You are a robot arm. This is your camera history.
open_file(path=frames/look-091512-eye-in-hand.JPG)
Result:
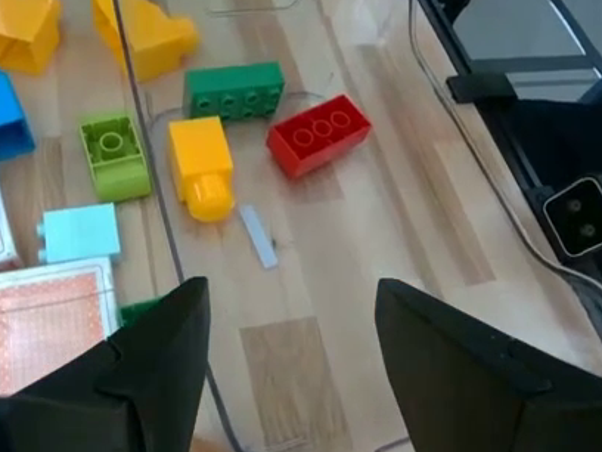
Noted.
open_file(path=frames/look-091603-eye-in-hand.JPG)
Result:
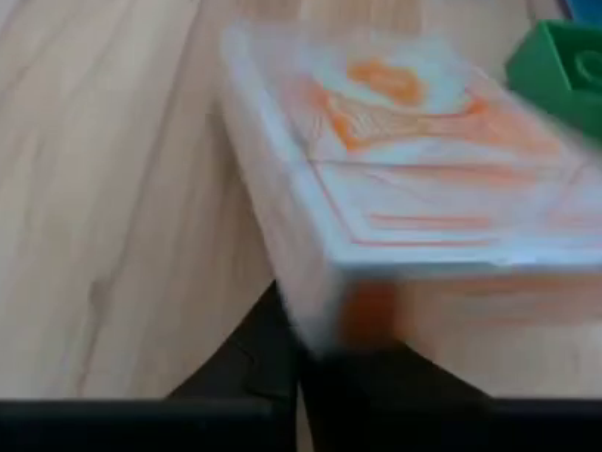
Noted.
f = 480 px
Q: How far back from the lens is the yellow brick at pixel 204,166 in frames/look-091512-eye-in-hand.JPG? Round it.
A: 27 centimetres
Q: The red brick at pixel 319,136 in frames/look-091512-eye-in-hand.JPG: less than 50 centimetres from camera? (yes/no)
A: yes
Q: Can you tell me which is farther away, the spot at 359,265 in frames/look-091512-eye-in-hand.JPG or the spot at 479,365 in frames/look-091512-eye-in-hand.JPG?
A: the spot at 359,265 in frames/look-091512-eye-in-hand.JPG
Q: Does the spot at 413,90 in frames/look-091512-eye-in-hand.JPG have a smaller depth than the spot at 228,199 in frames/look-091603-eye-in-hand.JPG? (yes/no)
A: no
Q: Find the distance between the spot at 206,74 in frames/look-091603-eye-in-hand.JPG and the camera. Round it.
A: 12 centimetres
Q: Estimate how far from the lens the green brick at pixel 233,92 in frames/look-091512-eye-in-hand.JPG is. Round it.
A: 30 centimetres
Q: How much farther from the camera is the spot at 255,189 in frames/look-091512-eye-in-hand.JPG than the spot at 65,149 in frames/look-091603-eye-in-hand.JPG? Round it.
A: 21 centimetres
